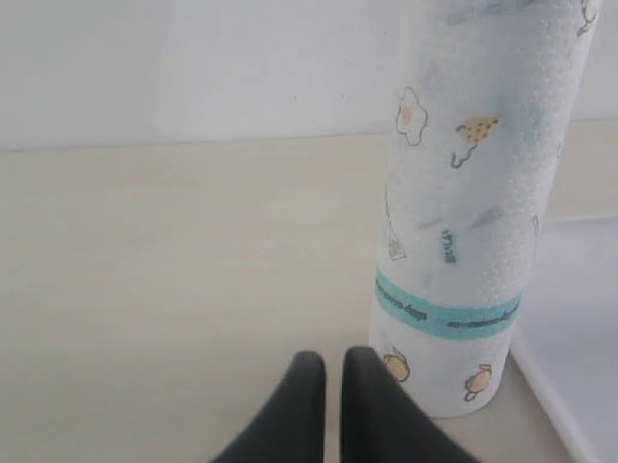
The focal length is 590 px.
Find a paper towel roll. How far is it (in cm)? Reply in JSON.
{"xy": [492, 66], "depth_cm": 23.2}
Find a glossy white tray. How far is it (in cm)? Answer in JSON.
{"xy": [617, 342], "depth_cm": 39.2}
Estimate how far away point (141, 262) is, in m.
0.47
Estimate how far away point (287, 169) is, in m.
0.61
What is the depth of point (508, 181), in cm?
25.9
